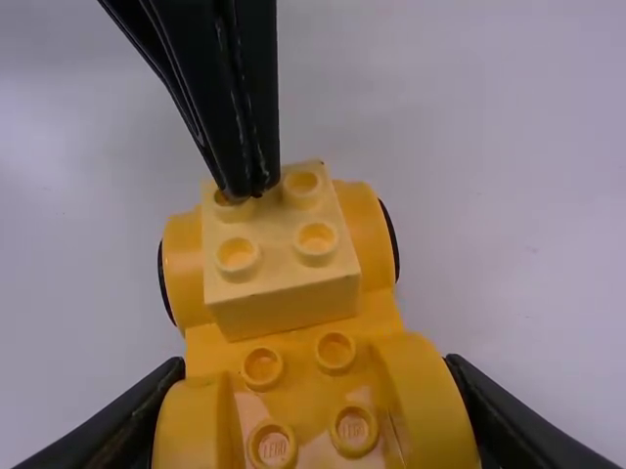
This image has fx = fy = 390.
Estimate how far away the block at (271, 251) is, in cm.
8.4
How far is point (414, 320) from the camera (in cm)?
11.0
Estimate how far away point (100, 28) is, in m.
0.226
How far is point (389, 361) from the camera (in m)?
0.078
